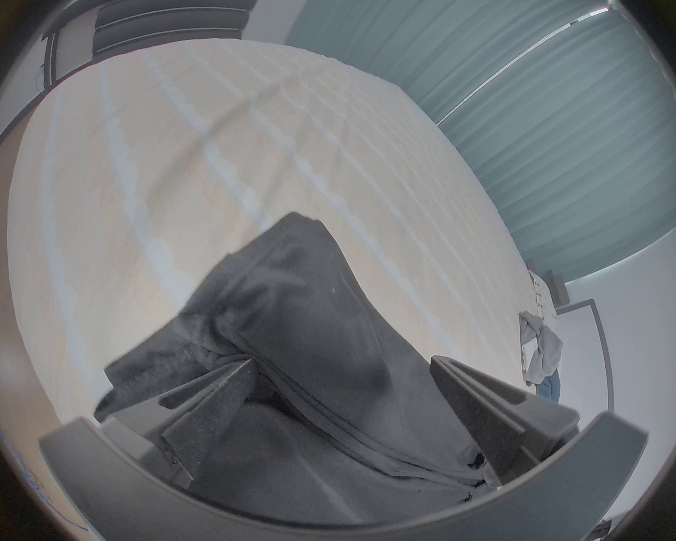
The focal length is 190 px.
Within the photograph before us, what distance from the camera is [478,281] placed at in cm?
31.5

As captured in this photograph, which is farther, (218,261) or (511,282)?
(511,282)

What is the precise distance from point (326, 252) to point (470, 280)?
0.946 feet

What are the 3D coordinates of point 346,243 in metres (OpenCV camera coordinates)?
(0.007, -0.024, 0.172)

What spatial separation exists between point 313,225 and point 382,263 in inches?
3.16

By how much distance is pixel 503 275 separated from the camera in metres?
0.468

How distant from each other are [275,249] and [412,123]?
2.210 ft

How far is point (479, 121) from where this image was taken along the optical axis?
2.769ft

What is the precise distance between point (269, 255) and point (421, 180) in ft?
1.074

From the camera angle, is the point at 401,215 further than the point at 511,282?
No

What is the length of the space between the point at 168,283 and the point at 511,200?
1713mm

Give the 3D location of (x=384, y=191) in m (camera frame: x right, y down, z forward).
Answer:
(0.061, -0.104, 0.236)

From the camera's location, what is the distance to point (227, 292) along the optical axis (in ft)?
0.333

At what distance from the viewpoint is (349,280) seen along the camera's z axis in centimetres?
15.4

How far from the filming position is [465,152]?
1.029 m

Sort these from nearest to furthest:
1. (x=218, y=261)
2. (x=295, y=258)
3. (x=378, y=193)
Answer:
(x=218, y=261)
(x=295, y=258)
(x=378, y=193)

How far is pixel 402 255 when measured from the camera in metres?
0.211

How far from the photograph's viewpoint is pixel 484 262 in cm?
37.8

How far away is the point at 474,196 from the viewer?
58.9 centimetres

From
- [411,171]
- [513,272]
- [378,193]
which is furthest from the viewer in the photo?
[513,272]

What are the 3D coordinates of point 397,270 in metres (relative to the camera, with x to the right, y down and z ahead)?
(0.063, 0.000, 0.197)

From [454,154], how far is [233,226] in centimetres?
99.4
